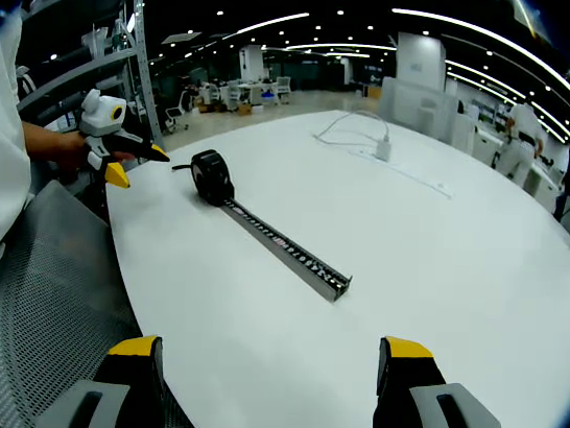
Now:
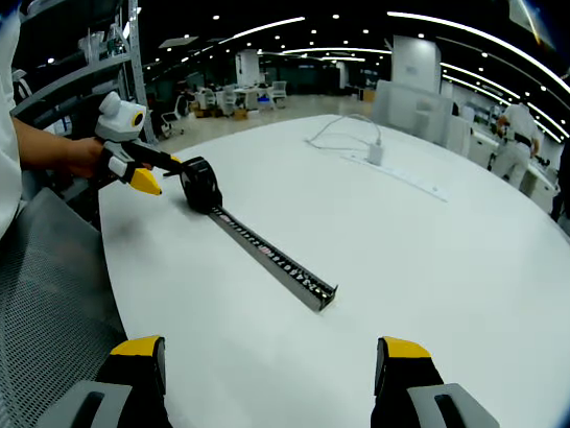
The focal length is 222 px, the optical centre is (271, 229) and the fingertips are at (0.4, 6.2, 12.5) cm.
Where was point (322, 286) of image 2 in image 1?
[337, 277]
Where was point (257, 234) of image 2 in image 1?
[270, 226]
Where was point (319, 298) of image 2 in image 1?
[335, 288]
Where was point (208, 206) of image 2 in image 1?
[220, 198]
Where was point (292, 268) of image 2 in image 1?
[307, 259]
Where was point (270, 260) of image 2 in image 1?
[285, 251]
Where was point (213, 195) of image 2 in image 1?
[225, 188]
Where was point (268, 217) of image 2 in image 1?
[281, 210]
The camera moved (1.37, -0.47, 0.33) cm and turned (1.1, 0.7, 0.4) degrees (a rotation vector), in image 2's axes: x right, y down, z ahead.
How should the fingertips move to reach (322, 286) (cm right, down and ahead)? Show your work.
Same point in image 1: (337, 277)
Lens distortion: small
With the camera's turn undone = (337, 277) rotated by (-1.1, -0.7, -0.4) degrees = (335, 281)
Parallax in x = 335 − 322 = 13 px
Pixels from centre = 335 − 271 = 64 px
Depth = (focal length × move right − pixels from centre × move ahead) ÷ parallax = (222 × 1.37 − 64 × 0.33) ÷ 13 = (304.14 − 21.12) ÷ 13 = 283.02 ÷ 13 = 21.8 cm
Right of the camera ≈ 5.3 cm
Down from the camera ≈ 5.8 cm
From the fingertips = (right, down, depth) − fingertips = (5.3, 5.8, 21.8) − (0.4, 6.2, 12.5) = (4.9, -0.4, 9.3) cm
Would the fingertips close on that exact spot? no
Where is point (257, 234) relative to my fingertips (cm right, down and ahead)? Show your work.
Same point in image 1: (270, 226)
Lens distortion: small
With the camera's turn undone = (270, 226) rotated by (-1.1, -0.7, -0.4) degrees = (267, 230)
Parallax in x = 267 − 257 = 10 px
Pixels from centre = 267 − 271 = -4 px
Depth = (focal length × move right − pixels from centre × move ahead) ÷ parallax = (222 × 1.37 − (-4) × 0.33) ÷ 10 = (304.14 − (-1.32)) ÷ 10 = 305.46 ÷ 10 = 30.5 cm
Right of the camera = (x − centre x) × depth ÷ focal length = (257 − 271) × 30.5 ÷ 222 = -1.9 cm
Down from the camera = (y − centre y) × depth ÷ focal length = (234 − 229) × 30.5 ÷ 222 = 0.7 cm
From the fingertips = (right, down, depth) − fingertips = (-1.9, 0.7, 30.5) − (0.4, 6.2, 12.5) = (-2.3, -5.5, 18.0) cm
Would the fingertips close on that exact spot? no
